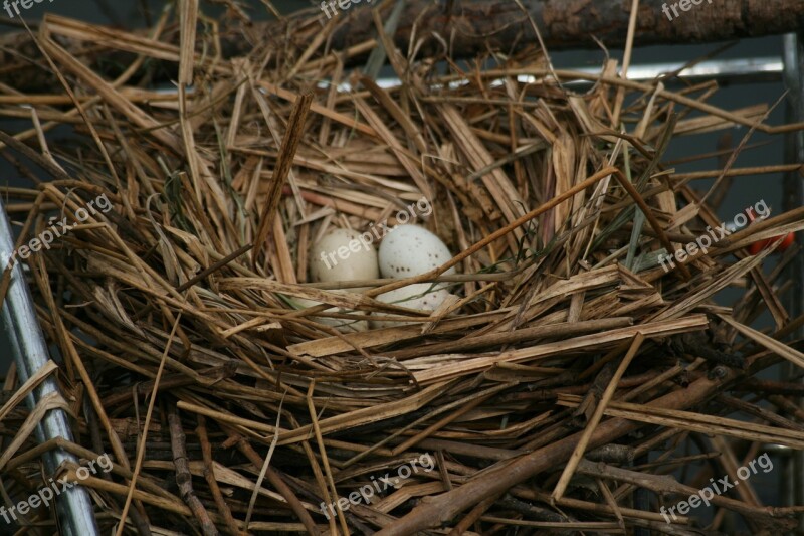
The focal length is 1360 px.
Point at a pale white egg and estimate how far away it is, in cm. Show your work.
Location: (410, 302)
Endpoints: (372, 316), (445, 289)
Size in the image = sqrt((445 - 372)^2 + (316 - 289)^2) = 78 px
Physical size ≈ 4.9 cm
Distance from the camera = focal length * physical size / size in the image = 1360 * 4.9 / 78 = 85.4 cm
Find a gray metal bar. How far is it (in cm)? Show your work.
Location: (653, 72)
Endpoints: (171, 87), (779, 67)
Size in the image = sqrt((779 - 171)^2 + (87 - 67)^2) = 608 px
Physical size ≈ 40.9 cm
Distance from the camera = focal length * physical size / size in the image = 1360 * 40.9 / 608 = 91.5 cm
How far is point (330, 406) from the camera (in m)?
0.738
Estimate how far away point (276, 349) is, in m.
0.740
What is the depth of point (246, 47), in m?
0.983
